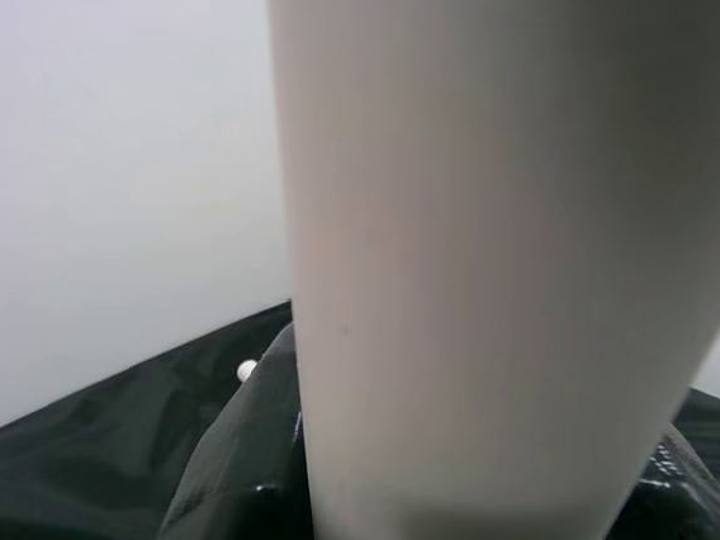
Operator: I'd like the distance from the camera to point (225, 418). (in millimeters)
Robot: 69 millimeters
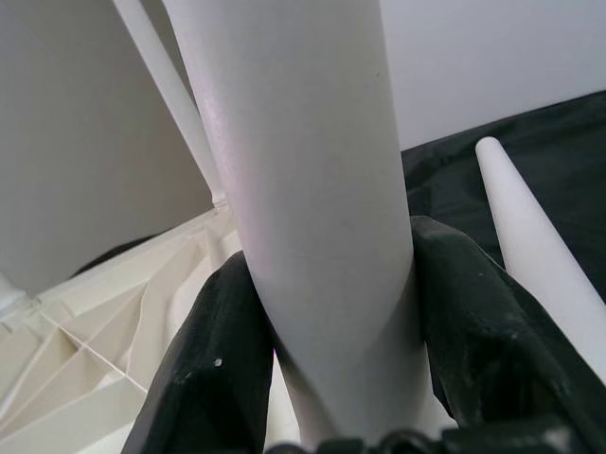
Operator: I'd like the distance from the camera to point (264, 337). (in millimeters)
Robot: 77 millimeters
